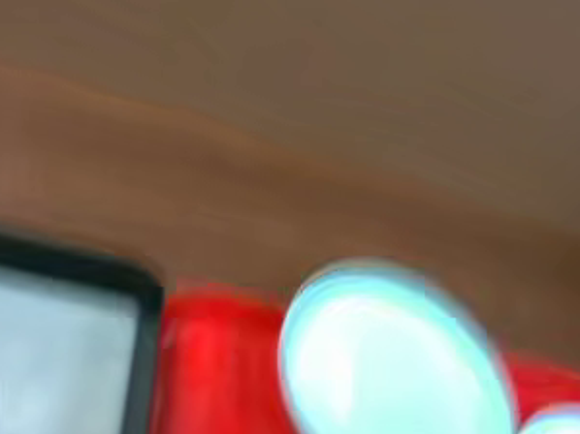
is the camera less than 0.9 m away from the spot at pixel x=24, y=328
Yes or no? Yes
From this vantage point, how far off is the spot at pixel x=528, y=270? Around 68.3 cm.
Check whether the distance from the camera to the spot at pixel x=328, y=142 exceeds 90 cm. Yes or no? No
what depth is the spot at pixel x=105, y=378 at About 39.0 cm.
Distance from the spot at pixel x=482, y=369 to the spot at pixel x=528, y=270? Estimated: 23.1 cm.
